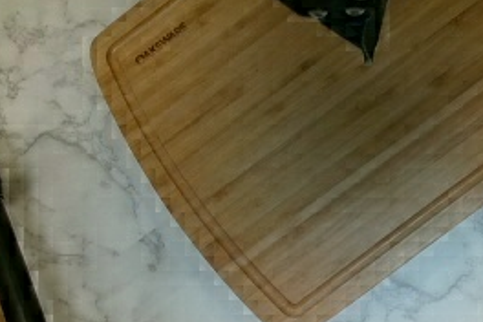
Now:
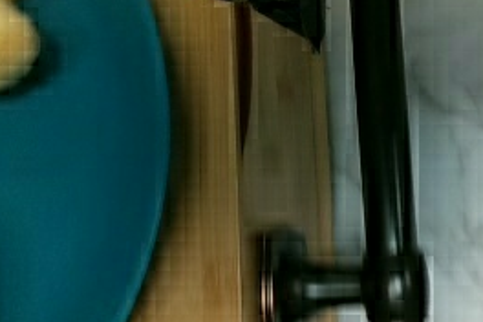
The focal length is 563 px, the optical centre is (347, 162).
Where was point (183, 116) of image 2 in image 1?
out of view
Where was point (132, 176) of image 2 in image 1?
out of view
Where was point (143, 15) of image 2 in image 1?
out of view
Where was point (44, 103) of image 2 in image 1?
out of view
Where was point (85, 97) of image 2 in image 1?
out of view
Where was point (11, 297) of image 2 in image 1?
out of view
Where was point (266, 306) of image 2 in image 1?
out of view
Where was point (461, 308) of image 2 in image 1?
out of view
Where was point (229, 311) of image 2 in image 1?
out of view
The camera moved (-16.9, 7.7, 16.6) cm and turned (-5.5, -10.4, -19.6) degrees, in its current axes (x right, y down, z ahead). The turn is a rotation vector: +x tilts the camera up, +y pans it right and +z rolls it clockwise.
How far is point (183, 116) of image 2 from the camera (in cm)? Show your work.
In image 1: out of view, so can't triangulate
Estimated depth ≈ 20.7 cm
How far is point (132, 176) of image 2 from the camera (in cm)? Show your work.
In image 1: out of view, so can't triangulate
Estimated depth ≈ 19.7 cm
